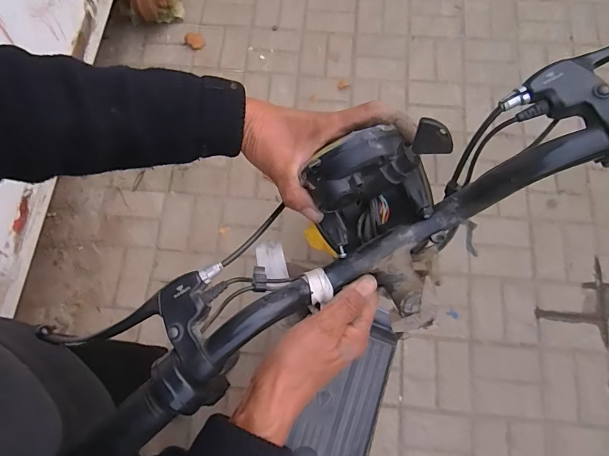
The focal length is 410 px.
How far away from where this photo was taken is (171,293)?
312 millimetres

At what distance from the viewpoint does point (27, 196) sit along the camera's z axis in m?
1.049

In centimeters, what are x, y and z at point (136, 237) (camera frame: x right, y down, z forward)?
(-56.7, 3.1, 136.5)

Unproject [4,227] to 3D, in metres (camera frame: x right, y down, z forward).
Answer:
(-0.738, -0.001, 0.983)

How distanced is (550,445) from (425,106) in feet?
3.750

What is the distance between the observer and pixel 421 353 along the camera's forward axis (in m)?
1.278

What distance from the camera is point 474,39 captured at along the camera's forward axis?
1546mm

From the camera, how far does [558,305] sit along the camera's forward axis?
1.289 metres

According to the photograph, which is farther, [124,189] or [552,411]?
[124,189]

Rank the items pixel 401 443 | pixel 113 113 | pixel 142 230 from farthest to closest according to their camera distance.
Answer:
pixel 142 230, pixel 401 443, pixel 113 113

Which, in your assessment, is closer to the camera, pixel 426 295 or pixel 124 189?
pixel 426 295

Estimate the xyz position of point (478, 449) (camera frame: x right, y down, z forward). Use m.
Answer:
(0.484, 0.615, 1.165)

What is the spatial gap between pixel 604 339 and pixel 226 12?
1.759m

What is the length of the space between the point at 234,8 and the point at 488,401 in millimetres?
1676

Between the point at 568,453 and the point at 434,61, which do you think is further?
the point at 434,61

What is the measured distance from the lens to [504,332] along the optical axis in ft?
4.166

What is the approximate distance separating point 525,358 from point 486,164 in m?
0.647

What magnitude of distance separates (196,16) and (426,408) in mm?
1648

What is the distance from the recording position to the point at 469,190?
32.2cm

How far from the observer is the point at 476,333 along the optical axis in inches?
49.99

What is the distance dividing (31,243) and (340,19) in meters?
1.364

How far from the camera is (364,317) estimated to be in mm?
342

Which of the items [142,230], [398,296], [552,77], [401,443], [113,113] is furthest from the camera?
[142,230]
